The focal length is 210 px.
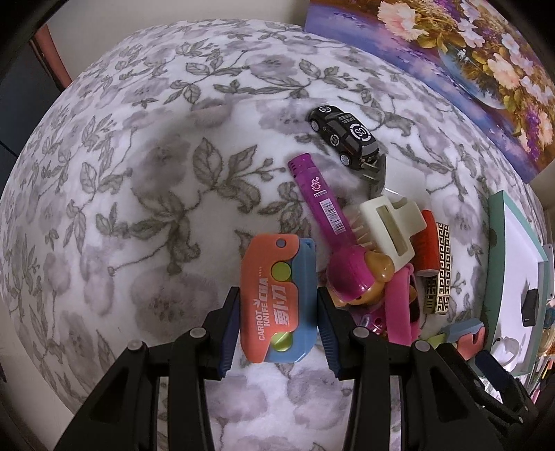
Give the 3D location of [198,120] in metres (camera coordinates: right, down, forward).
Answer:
(-0.071, -0.108, 0.164)

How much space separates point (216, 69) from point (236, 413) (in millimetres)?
357

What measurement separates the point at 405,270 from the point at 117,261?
8.53 inches

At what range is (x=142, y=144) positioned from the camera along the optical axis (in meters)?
0.164

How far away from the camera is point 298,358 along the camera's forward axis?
0.098 metres

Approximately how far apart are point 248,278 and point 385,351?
0.072 m

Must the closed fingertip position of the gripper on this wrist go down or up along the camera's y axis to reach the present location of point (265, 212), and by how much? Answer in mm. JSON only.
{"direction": "up", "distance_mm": 54}

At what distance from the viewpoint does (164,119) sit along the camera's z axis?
17.1 centimetres

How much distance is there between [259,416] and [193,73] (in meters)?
0.364

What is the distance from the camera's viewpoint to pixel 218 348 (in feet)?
0.225

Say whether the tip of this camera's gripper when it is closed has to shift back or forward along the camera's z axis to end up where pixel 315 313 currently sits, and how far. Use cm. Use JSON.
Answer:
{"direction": "back", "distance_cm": 2.8}

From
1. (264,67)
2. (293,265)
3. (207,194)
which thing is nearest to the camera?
(293,265)

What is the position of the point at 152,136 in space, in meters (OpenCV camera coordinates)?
(-0.122, -0.100, 0.166)

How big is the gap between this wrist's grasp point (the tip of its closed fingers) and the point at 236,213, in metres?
0.065

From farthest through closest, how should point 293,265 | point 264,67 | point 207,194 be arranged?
1. point 264,67
2. point 207,194
3. point 293,265

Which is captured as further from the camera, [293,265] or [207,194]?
[207,194]

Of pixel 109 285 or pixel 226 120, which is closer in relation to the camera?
pixel 109 285

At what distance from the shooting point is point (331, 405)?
12.4cm

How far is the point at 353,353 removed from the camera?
0.217ft

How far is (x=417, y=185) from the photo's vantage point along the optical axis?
14.3cm

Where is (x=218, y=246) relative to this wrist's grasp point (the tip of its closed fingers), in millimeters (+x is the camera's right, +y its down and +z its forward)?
(-41, -29, 17)

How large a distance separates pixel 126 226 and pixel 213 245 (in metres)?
0.082

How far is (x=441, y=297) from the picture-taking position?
0.132m

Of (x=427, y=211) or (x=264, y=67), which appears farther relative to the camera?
(x=264, y=67)

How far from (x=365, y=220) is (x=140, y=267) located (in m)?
0.167

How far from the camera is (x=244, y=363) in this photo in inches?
5.09

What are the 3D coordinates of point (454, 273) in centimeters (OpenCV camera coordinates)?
(17.4, 3.4, 15.3)
